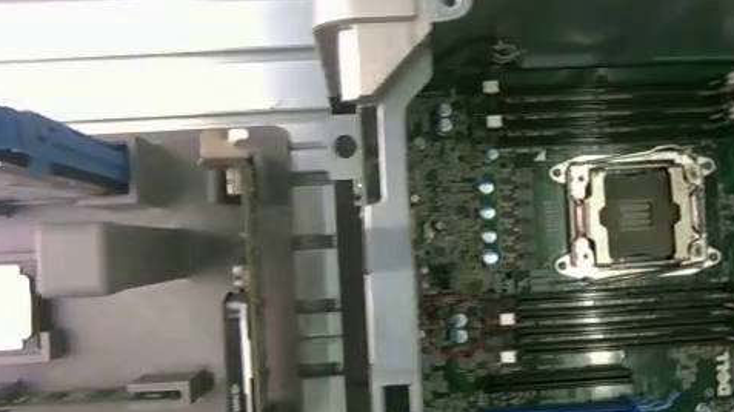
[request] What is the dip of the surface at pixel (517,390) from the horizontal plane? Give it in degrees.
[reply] 19
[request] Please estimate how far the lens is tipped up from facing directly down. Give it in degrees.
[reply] 6
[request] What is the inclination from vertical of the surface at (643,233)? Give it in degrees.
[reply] 89
